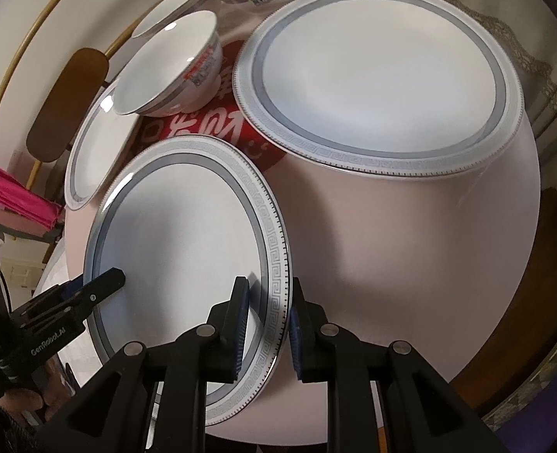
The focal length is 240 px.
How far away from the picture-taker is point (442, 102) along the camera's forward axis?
0.097m

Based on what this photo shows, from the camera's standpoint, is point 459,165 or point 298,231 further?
point 298,231

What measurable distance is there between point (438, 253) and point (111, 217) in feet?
0.775

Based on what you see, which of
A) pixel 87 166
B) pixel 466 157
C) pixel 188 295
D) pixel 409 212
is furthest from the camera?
pixel 87 166

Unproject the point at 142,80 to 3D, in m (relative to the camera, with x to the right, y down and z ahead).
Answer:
(-0.125, -0.136, 0.166)

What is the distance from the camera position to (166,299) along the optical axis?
14.6 centimetres

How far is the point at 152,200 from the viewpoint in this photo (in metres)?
0.160

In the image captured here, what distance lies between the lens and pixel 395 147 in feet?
0.337

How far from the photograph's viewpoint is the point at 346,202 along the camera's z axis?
0.119 meters

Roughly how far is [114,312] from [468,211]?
24.9cm

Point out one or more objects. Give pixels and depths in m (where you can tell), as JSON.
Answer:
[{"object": "smaller plate", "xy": [94, 155], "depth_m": 0.250}, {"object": "pale pink round table", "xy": [404, 259], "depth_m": 0.104}, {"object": "grey-blue band", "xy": [253, 221]}, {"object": "white bowl", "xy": [168, 68], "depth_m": 0.173}]

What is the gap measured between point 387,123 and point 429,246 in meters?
0.066

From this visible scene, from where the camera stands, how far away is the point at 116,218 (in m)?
0.172

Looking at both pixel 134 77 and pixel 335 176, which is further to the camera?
pixel 134 77

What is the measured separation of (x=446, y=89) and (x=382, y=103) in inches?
1.71

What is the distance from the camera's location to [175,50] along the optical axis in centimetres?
16.1

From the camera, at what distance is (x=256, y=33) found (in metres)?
0.133

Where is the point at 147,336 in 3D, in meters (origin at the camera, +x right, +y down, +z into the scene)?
(-0.093, 0.081, 0.142)
